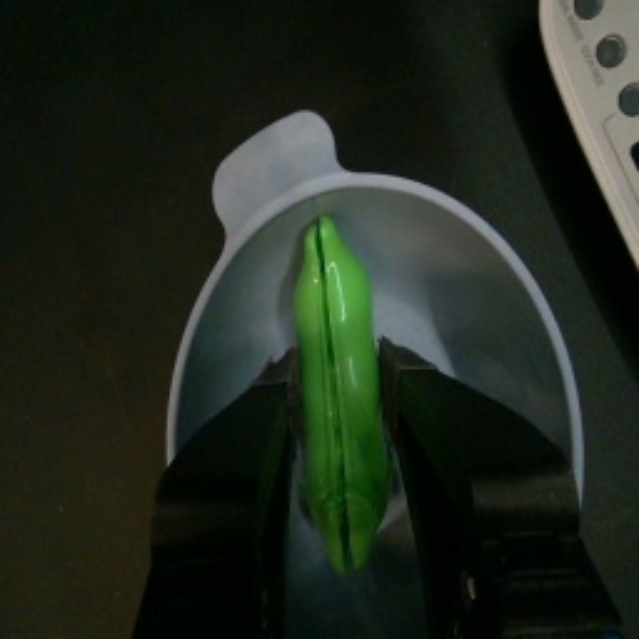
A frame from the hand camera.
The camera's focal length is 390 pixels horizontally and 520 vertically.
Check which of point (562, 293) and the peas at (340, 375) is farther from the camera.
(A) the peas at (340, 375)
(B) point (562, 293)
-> B
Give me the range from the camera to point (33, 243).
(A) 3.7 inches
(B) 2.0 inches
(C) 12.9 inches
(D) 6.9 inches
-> D
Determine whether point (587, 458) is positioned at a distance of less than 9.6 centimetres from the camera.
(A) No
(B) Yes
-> A
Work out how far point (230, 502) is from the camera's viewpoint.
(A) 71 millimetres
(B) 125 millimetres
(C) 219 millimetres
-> A
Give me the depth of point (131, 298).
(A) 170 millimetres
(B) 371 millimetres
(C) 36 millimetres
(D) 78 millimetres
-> A
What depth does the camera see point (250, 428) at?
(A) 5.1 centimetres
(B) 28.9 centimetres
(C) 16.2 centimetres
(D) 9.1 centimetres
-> D
